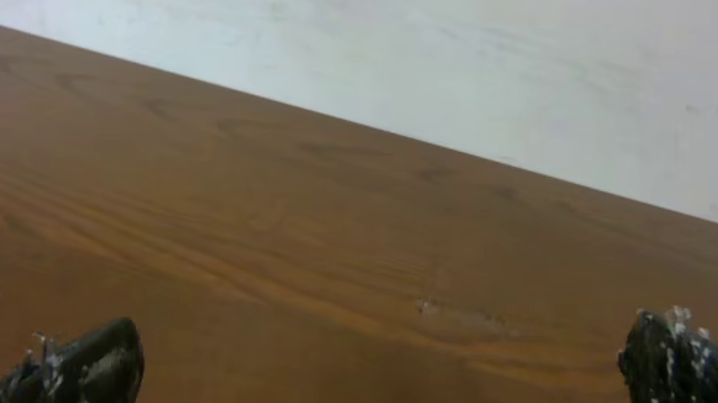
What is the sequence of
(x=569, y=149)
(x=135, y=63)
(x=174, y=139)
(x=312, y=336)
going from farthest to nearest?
1. (x=135, y=63)
2. (x=569, y=149)
3. (x=174, y=139)
4. (x=312, y=336)

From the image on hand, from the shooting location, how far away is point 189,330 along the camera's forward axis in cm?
30.3

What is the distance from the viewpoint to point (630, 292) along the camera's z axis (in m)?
0.42

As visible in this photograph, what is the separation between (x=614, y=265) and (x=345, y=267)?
0.898 feet

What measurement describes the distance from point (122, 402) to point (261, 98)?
1.900 feet

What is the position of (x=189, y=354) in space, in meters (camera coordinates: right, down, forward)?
(-0.101, 0.091, 0.289)

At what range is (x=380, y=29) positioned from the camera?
56.6 centimetres

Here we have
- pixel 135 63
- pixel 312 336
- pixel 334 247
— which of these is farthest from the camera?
pixel 135 63

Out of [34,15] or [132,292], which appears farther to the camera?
[34,15]

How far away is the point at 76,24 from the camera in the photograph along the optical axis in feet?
2.13

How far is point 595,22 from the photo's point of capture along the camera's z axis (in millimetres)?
512

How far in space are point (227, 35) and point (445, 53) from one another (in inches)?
11.00

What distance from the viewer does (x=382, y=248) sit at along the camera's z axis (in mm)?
410

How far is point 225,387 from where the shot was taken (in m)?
0.28

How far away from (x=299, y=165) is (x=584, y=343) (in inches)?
12.33

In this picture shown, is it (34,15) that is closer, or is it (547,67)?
(547,67)

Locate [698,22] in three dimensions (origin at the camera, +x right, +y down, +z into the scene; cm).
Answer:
(36.7, -19.4, 49.1)

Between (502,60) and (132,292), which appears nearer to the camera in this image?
(132,292)

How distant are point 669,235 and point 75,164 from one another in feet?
2.04

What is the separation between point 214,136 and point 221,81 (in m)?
0.16

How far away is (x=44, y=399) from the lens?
70 mm

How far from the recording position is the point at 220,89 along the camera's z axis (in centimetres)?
63.1

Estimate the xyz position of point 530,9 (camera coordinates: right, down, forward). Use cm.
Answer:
(19.2, -21.6, 52.0)
